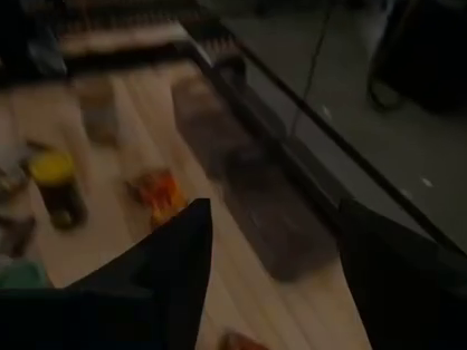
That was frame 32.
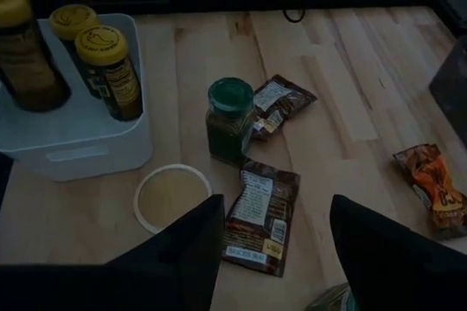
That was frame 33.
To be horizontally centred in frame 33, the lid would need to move right.
